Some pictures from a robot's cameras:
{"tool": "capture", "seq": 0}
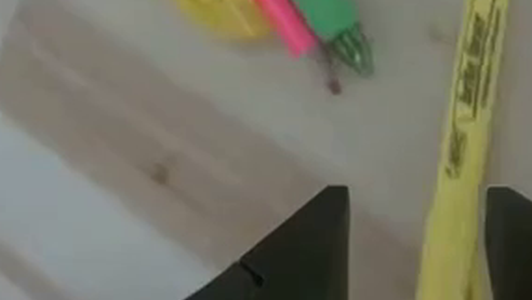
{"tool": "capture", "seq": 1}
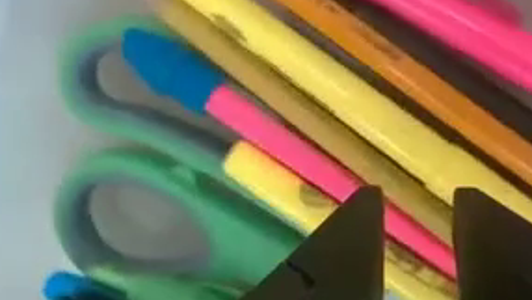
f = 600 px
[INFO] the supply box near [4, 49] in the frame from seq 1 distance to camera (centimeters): 18.6
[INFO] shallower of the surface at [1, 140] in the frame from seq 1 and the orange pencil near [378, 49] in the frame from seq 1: orange pencil near [378, 49] in the frame from seq 1
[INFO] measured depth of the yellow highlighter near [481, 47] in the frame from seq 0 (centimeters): 12.4
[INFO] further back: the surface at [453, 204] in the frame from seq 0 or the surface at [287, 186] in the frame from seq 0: surface at [287, 186] in the frame from seq 0
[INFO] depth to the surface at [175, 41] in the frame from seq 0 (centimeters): 15.8
